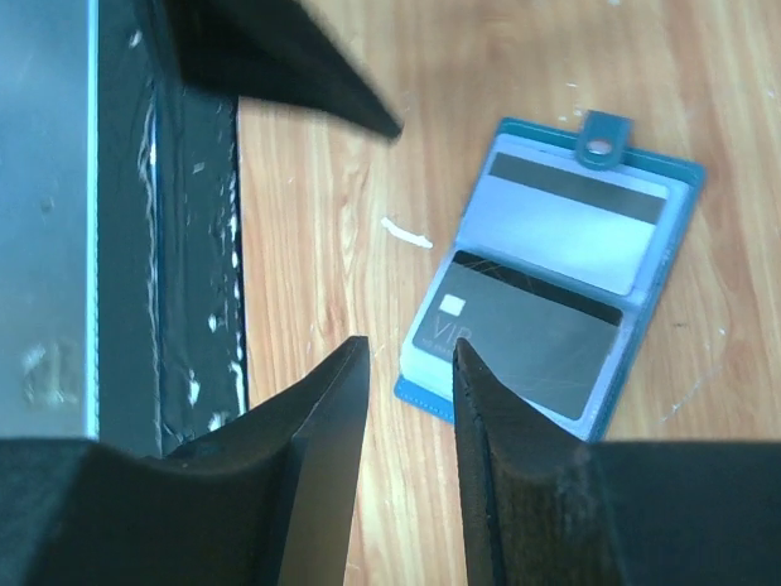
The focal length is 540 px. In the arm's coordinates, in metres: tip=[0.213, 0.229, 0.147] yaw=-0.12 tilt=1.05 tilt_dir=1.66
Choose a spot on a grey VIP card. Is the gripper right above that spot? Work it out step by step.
Grey VIP card: at (538, 330)
Spot straight below the gripper: (504, 355)
Offset right in the image ≈ 0.020 m
Offset up in the image ≈ 0.010 m
Image right, in the arm's axes = (cos(yaw), sin(yaw)) = (cos(-0.12), sin(-0.12)) = (0.993, -0.120)
Image up, in the arm's axes = (-sin(yaw), cos(yaw)) = (0.120, 0.993)
Move = offset right × image right + offset up × image up = 0.020 × (0.993, -0.120) + 0.010 × (0.120, 0.993) = (0.021, 0.008) m
New position = tip + move = (0.213, 0.229) + (0.021, 0.008) = (0.234, 0.237) m
Length of the move = √(0.021² + 0.008²) = 0.022 m
Lined up (within 0.02 m)? 0.022 ≥ 0.02, so no
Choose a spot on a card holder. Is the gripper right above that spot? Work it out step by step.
Card holder: at (553, 270)
Spot straight below the gripper: (504, 355)
Offset right in the image ≈ 0.026 m
Offset up in the image ≈ 0.039 m
Image right, in the arm's axes = (cos(yaw), sin(yaw)) = (cos(-0.12), sin(-0.12)) = (0.993, -0.120)
Image up, in the arm's axes = (-sin(yaw), cos(yaw)) = (0.120, 0.993)
Move = offset right × image right + offset up × image up = 0.026 × (0.993, -0.120) + 0.039 × (0.120, 0.993) = (0.030, 0.036) m
New position = tip + move = (0.213, 0.229) + (0.030, 0.036) = (0.243, 0.265) m
Length of the move = √(0.030² + 0.036²) = 0.047 m
Lined up (within 0.02 m)? 0.047 ≥ 0.02, so no
